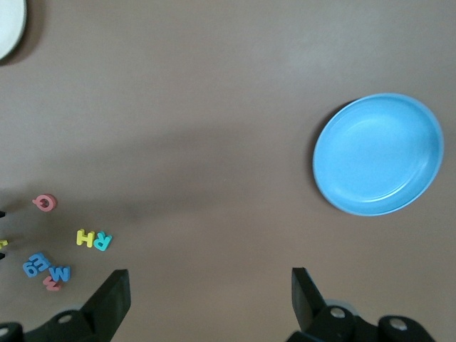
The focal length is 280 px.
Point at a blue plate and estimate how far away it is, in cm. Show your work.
Position in the image: (379, 152)
Edges: (320, 189), (435, 120)
Size in the image = √((435 − 320)² + (189 − 120)²) = 134 px
True size ≈ 19.8 cm
Distance = focal length × true size ÷ size in the image = 280 × 19.8 ÷ 134 = 41.4 cm
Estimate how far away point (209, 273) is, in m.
0.531
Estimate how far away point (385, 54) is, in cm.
41.2
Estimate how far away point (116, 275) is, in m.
0.140
